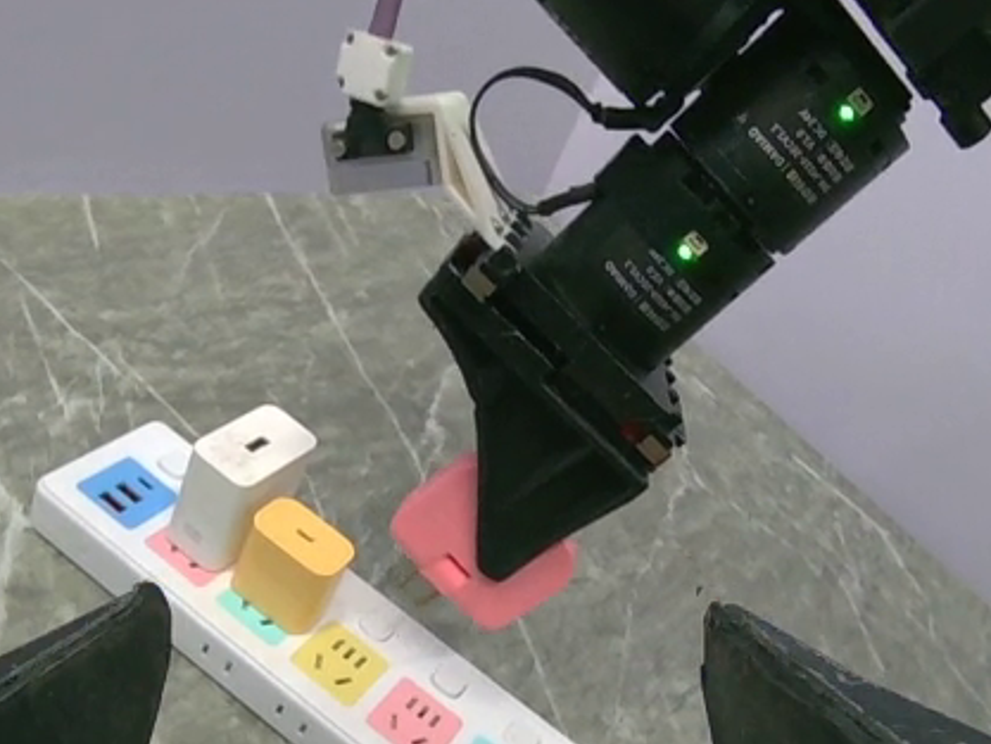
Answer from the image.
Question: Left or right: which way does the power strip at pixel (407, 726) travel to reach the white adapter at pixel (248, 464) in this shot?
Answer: left

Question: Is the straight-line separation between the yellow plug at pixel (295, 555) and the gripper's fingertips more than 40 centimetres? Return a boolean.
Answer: false

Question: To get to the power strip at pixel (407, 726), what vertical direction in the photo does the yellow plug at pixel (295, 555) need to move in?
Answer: down

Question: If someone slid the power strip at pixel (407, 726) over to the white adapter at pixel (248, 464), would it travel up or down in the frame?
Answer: up

